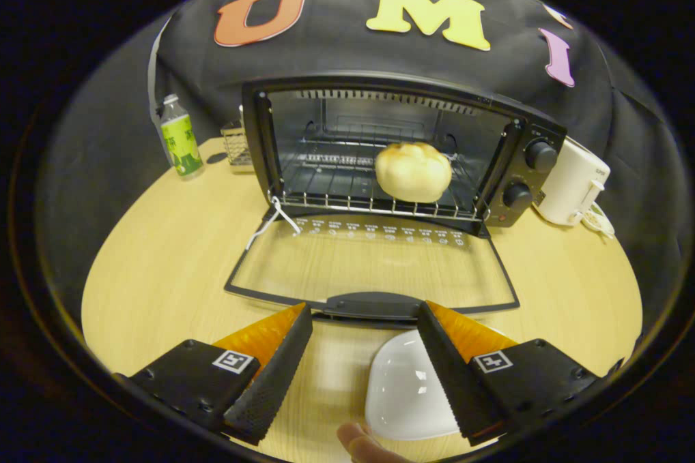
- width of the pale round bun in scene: 7 centimetres.
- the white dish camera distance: 13 centimetres.
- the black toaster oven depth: 16 centimetres.
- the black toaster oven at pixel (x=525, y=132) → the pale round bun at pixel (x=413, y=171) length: 13 centimetres.
